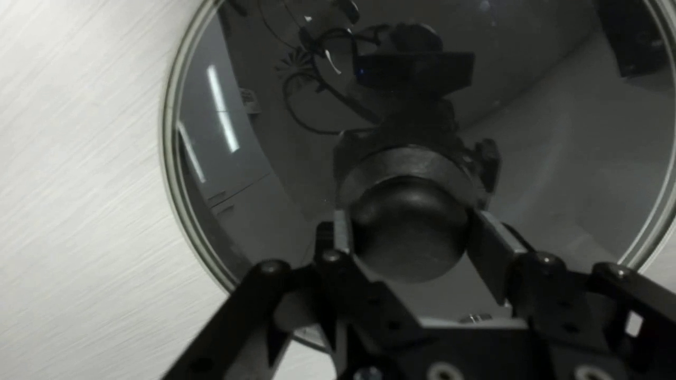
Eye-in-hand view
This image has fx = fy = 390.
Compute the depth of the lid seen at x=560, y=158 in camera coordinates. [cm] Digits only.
29.2

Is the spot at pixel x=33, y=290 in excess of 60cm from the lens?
No

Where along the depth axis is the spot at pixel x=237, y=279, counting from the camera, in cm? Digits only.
23.8

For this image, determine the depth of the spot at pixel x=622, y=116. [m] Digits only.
0.266

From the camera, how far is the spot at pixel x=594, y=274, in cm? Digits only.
11.7

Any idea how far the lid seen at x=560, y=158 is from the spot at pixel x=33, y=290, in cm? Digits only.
55.6

